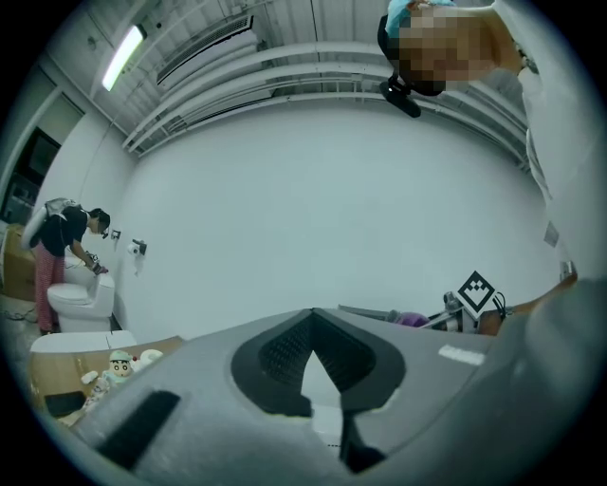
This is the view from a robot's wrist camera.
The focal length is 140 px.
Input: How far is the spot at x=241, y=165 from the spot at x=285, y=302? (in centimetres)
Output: About 90.1 centimetres, straight-line.
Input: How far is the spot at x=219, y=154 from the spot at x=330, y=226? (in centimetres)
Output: About 108.8 centimetres, straight-line.
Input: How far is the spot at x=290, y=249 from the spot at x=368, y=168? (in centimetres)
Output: About 60.3 centimetres, straight-line.
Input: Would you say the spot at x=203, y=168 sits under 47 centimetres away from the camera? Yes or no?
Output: no
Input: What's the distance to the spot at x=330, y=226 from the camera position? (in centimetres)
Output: It's about 65.2 centimetres away.
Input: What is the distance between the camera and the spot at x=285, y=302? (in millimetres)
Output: Somewhere near 585 millimetres.
